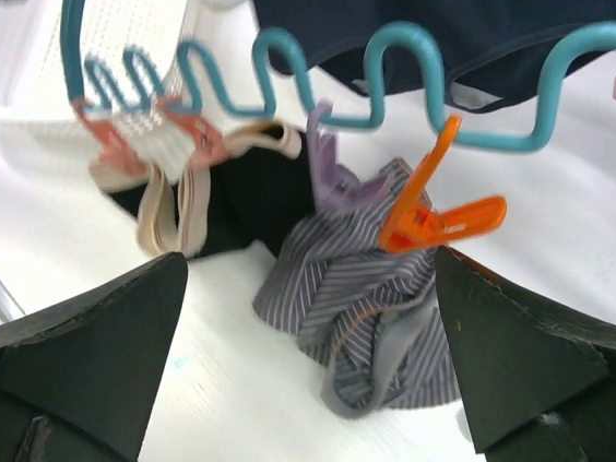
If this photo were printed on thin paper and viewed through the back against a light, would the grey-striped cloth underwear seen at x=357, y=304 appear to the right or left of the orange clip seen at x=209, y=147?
left
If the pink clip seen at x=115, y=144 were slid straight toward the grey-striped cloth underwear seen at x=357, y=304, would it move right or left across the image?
right
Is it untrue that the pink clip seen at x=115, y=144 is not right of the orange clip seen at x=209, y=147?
no
